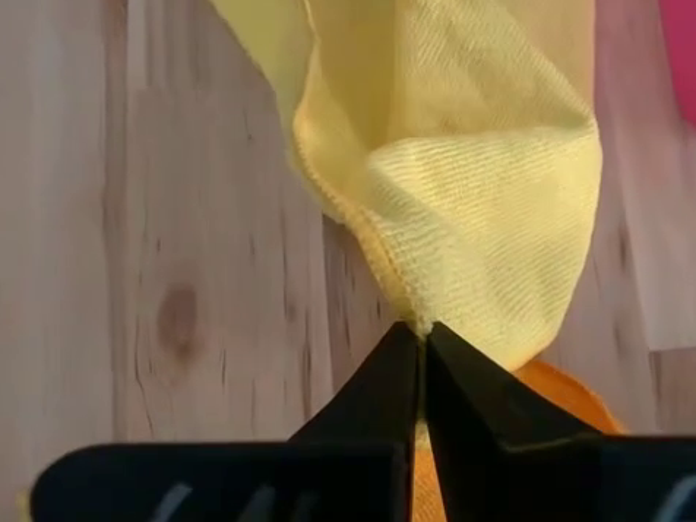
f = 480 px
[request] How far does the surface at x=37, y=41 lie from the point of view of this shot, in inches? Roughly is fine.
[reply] The distance between the lens and the surface at x=37, y=41 is 9 in.
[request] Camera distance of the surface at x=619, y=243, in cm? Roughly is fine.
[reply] In this image, the depth of the surface at x=619, y=243 is roughly 19 cm.
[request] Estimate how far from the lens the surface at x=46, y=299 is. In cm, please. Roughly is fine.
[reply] The surface at x=46, y=299 is at a depth of 22 cm.
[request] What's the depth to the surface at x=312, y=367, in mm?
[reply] Looking through the camera, the surface at x=312, y=367 is about 200 mm away.
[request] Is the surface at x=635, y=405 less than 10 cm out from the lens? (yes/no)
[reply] no
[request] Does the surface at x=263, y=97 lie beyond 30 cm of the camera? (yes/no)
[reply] no
